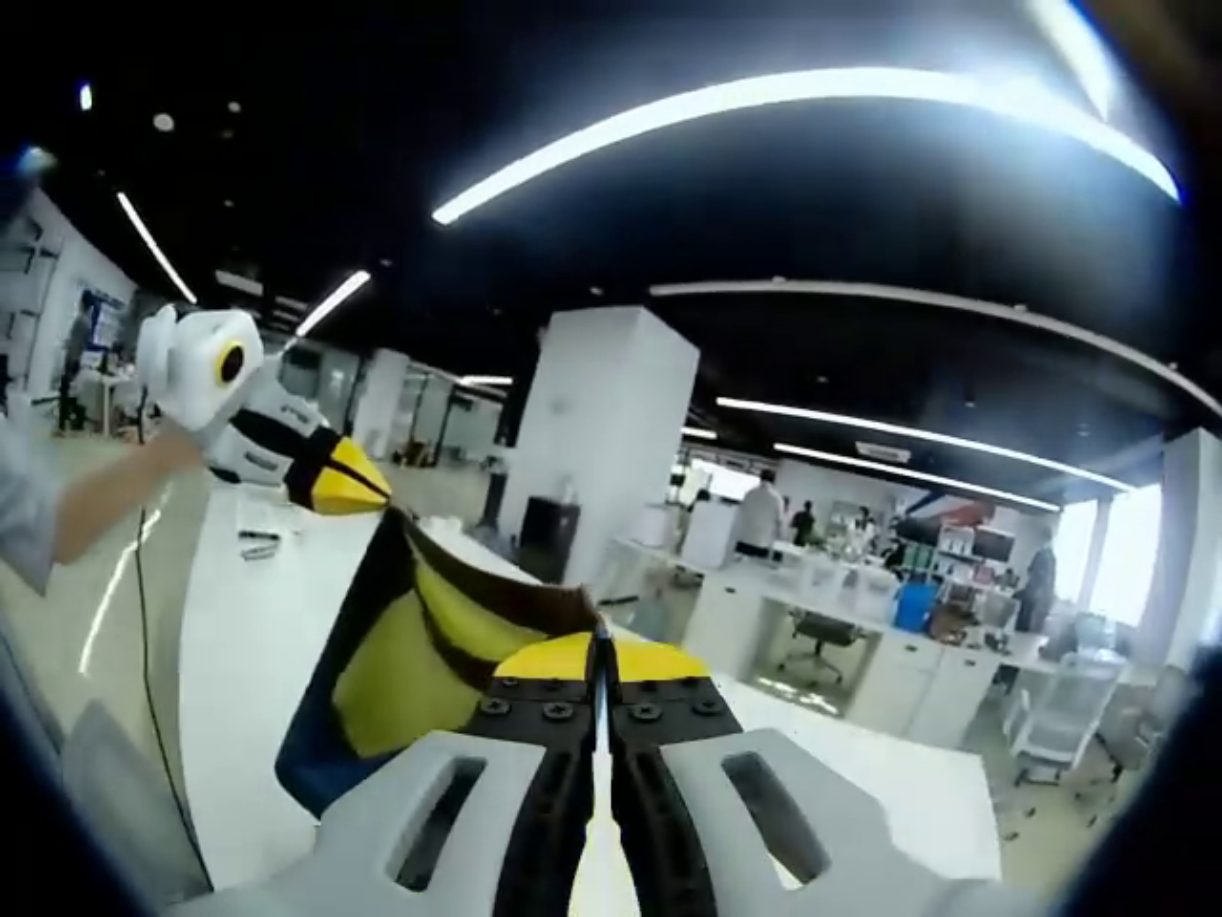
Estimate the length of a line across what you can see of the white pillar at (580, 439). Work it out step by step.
Actual size ≈ 140.0 cm
Edges: (522, 423), (671, 464)
Size in the image = √((671 − 522)² + (464 − 423)²) = 155 px
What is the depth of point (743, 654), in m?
2.202
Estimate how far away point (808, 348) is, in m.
3.184
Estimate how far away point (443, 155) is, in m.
1.842
